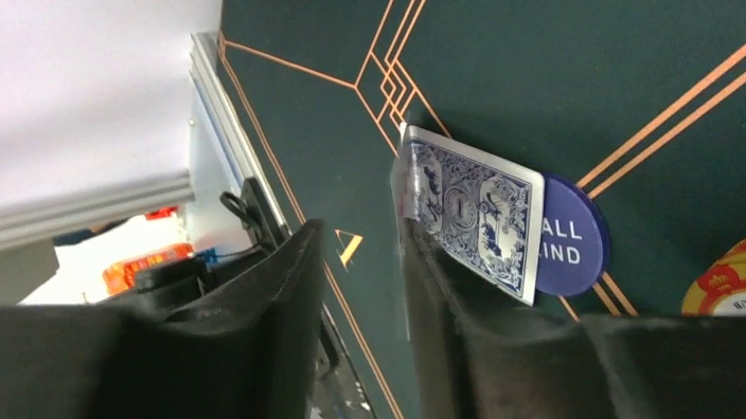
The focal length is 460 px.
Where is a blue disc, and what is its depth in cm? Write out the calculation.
Pixel: (573, 252)
Edge pixels: (542, 233), (608, 238)
Apparent size = sqrt((608 - 542)^2 + (238 - 233)^2) = 66 px
Physical size ≈ 2.3 cm
Distance = focal length * physical size / apparent size = 460 * 2.3 / 66 = 16.0 cm
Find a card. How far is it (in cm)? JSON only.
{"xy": [474, 199], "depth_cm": 20.1}
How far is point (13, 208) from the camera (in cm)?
63.1
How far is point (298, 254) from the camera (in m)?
0.127
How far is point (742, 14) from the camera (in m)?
0.112
